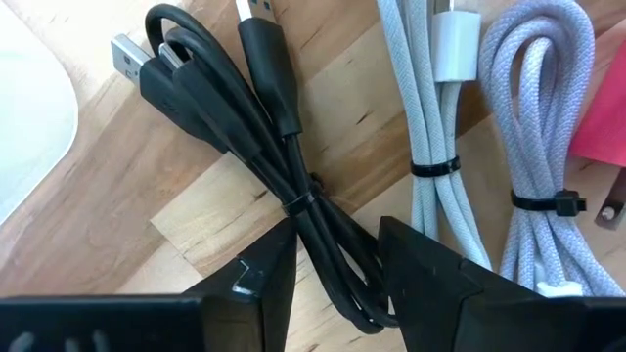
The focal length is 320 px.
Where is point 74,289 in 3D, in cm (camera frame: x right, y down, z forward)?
(-10.4, 4.8, 13.5)

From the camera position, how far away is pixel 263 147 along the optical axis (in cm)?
9.2

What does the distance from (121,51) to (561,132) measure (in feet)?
0.435

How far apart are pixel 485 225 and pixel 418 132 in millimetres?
48

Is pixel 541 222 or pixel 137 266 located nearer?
pixel 541 222

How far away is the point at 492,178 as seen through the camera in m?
0.106

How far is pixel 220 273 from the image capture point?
0.067 metres

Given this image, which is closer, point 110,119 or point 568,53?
point 568,53

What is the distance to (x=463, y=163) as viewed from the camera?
10.5cm

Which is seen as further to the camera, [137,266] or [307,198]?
[137,266]

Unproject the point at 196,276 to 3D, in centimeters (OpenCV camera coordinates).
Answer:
(-4.8, 3.9, 12.7)

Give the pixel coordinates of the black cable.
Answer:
(235,103)

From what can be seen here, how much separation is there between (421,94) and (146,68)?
8.0cm

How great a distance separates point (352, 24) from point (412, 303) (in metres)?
0.081

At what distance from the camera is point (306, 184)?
0.096 meters

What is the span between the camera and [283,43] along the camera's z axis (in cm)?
9.6

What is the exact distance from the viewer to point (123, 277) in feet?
0.429

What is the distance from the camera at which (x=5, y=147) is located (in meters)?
0.117
